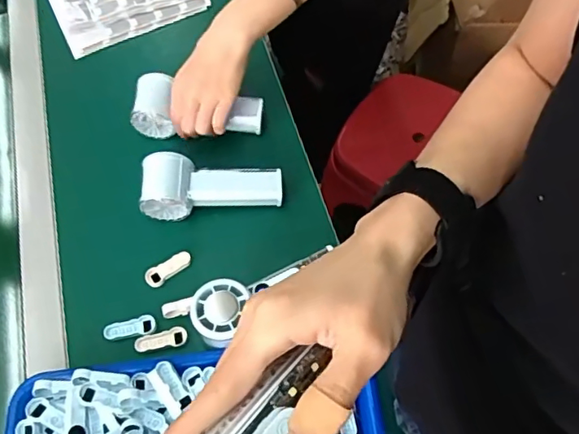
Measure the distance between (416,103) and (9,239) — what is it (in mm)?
1399

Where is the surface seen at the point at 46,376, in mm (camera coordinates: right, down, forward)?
(-225, 148, 493)

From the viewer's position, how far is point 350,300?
233mm

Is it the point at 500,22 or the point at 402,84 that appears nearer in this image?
the point at 402,84

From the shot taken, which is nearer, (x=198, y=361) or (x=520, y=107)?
(x=520, y=107)

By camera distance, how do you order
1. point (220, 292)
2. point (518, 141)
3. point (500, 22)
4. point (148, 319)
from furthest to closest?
point (500, 22) → point (148, 319) → point (220, 292) → point (518, 141)

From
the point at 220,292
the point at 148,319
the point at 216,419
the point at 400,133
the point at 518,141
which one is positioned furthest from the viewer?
the point at 400,133

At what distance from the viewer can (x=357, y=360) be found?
0.218m

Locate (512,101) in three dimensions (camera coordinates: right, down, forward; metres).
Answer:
(0.131, -0.067, 0.311)

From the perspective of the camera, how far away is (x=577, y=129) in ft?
0.790

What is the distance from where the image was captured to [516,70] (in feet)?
1.053

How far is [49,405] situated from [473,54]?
119.1 cm

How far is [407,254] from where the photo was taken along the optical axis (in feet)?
0.843

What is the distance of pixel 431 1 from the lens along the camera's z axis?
4.359 ft

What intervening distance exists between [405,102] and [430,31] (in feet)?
1.155

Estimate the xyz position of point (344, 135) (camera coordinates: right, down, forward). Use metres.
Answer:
(0.107, -0.159, 1.034)

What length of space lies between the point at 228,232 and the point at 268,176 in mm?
76

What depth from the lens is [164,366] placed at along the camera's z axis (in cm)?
48.6

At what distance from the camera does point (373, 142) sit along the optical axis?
40.30 inches

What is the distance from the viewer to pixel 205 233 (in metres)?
0.589

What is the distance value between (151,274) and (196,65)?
0.231 meters

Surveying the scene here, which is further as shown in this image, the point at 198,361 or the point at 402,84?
the point at 402,84

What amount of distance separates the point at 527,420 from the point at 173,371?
297mm
